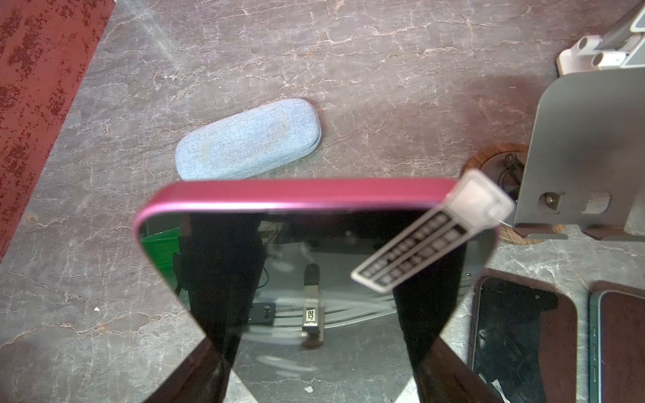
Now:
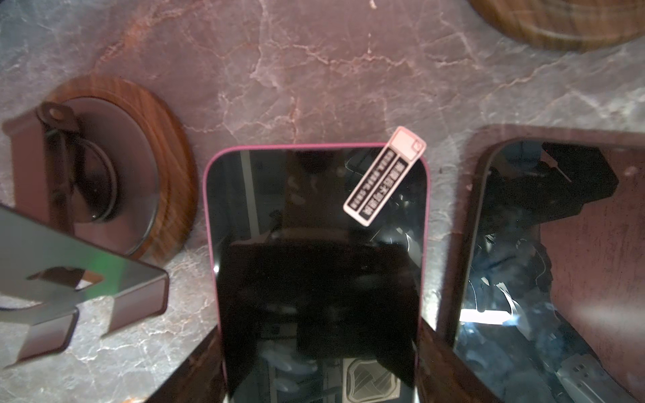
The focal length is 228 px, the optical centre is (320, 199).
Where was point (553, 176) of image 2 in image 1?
[508, 294]
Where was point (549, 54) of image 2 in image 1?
[502, 243]
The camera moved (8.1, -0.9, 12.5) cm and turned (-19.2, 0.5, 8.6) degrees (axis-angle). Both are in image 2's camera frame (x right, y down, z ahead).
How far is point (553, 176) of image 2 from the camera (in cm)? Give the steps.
In image 1: (508, 294)
Lens distortion: small
With the camera's turn undone = (508, 294) rotated by (19.2, -0.5, -8.6) degrees = (500, 186)
Disparity in x = 500 − 553 = -53 px
Pixels from centre = 500 − 320 = 180 px
Depth = (focal length × move right − pixels from centre × move ahead) / disparity = (228 × 8.1 − 180 × 12.5) / (-53) = (1846.8 − 2250) / (-53) = -403.2 / (-53) = 7.6 cm
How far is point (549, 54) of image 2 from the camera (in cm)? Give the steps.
In image 1: (502, 243)
Lens distortion: small, but non-square pixels can throw off triangulation
Estimated depth ≈ 8.3 cm
